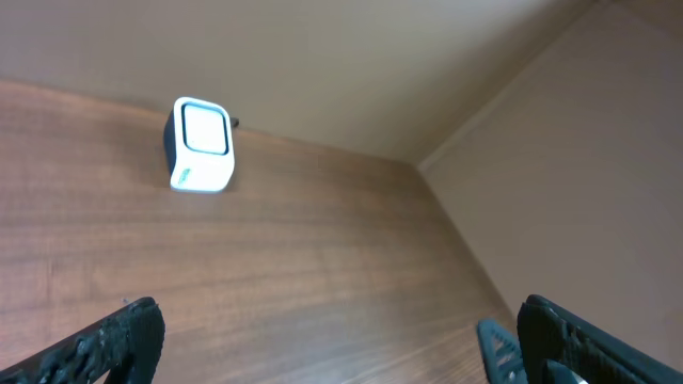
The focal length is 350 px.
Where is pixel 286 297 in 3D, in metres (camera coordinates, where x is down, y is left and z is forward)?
(0.156, 0.084, 0.515)

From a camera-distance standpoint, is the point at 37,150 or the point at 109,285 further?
the point at 37,150

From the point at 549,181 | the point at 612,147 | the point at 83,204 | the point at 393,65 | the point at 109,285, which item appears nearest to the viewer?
the point at 109,285

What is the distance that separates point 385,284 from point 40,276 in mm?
513

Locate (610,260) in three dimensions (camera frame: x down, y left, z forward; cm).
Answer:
(15.3, -59.9, 76.5)

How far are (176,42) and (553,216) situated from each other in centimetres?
88.9

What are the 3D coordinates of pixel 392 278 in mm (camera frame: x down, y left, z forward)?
(172, -98, 689)

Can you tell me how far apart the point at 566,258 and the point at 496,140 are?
354mm

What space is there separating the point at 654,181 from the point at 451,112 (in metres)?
0.474

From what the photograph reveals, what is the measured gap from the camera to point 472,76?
865 millimetres

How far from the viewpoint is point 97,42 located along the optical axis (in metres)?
0.471

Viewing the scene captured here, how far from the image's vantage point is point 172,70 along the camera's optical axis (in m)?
0.549

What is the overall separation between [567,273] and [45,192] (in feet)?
3.274

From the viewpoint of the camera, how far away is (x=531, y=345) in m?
0.086

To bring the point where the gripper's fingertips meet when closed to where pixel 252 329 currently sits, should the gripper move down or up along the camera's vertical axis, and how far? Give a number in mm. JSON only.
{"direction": "down", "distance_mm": 145}

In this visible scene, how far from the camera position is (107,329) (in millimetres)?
73

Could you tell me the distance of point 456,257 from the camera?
90.8cm

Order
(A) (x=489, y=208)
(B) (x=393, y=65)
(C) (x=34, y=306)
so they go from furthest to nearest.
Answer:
(A) (x=489, y=208)
(B) (x=393, y=65)
(C) (x=34, y=306)

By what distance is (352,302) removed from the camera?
586 mm

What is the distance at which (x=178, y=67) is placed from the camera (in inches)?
21.69

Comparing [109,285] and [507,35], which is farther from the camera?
[507,35]

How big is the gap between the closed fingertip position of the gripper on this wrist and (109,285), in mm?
395

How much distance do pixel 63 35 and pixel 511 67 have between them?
934 millimetres

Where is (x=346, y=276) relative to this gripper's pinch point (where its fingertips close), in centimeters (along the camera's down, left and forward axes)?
(11.6, -0.7, 52.1)

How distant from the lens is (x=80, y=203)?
1.381ft

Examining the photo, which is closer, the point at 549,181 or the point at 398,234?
the point at 398,234

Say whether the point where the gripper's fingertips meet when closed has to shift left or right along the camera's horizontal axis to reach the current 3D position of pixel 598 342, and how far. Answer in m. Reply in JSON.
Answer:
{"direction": "right", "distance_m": 0.053}
